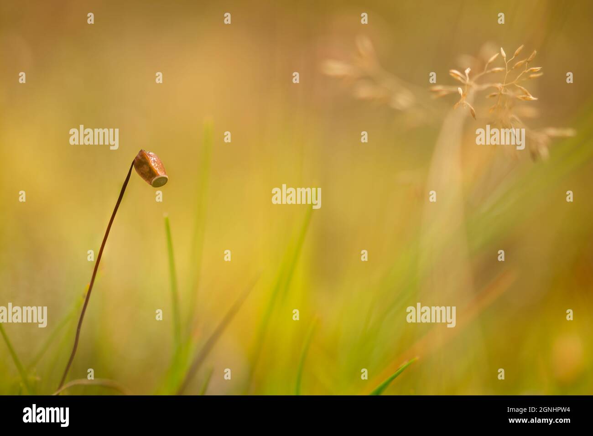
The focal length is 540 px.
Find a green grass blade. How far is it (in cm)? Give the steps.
Location: (200, 216)
Opposite edges: (189, 326), (209, 120)
Apparent span = sqrt((209 - 189)**2 + (326 - 120)**2) = 207 px
Physical span ~ 3.0 cm
Depth = focal length * physical span / apparent span = 540 * 3.0 / 207 = 7.8 cm
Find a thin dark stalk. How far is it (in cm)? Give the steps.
Location: (93, 278)
Opposite edges: (59, 389), (132, 161)
Apparent span = sqrt((132 - 59)**2 + (389 - 161)**2) = 239 px
Physical span ~ 2.9 cm
Depth = focal length * physical span / apparent span = 540 * 2.9 / 239 = 6.6 cm
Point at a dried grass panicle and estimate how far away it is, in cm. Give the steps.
Location: (506, 96)
Opposite edges: (451, 69), (560, 137)
Apparent span = sqrt((560 - 451)**2 + (137 - 69)**2) = 128 px
Physical span ~ 1.9 cm
Depth = focal length * physical span / apparent span = 540 * 1.9 / 128 = 8.0 cm
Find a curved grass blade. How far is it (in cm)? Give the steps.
Location: (215, 338)
Opposite edges: (177, 394), (257, 276)
Apparent span = sqrt((257 - 177)**2 + (394 - 276)**2) = 143 px
Physical span ~ 1.9 cm
Depth = focal length * physical span / apparent span = 540 * 1.9 / 143 = 7.2 cm
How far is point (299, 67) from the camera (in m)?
0.10
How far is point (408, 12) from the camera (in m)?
0.10
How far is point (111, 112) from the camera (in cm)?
9.3
